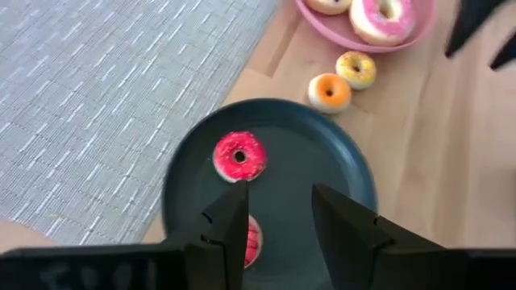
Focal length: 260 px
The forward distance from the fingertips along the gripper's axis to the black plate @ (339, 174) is 16.3 centimetres.
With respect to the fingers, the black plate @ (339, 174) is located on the right.
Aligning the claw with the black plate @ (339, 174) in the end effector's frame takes 7.5 centimetres right and 7.0 centimetres down.
